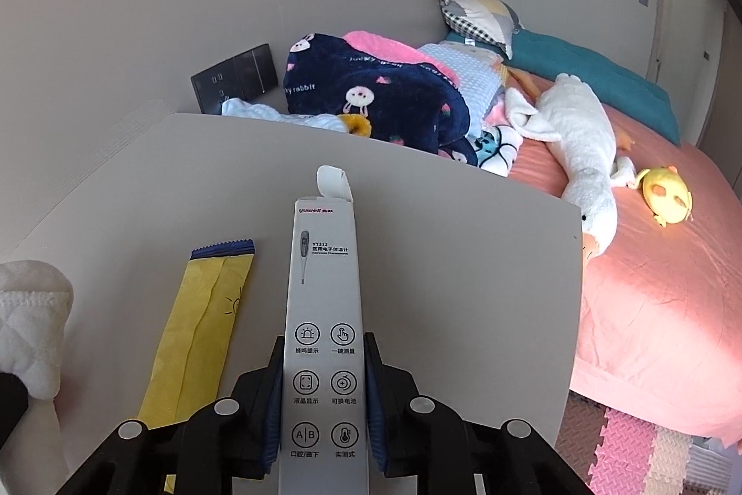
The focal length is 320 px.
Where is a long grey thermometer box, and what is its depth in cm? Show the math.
Pixel: (324, 333)
Edge pixels: (283, 366), (365, 364)
Span in the image = √((365 - 283)² + (366 - 364)²) = 82 px
Real span ≈ 2.6 cm
Distance = focal length · real span / span in the image = 320 · 2.6 / 82 = 10.1 cm
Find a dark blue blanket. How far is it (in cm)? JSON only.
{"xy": [378, 91], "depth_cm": 39.8}
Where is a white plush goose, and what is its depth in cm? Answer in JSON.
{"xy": [582, 149], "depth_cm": 55.3}
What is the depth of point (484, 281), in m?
0.165
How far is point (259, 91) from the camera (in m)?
0.497
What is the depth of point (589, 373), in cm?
61.0
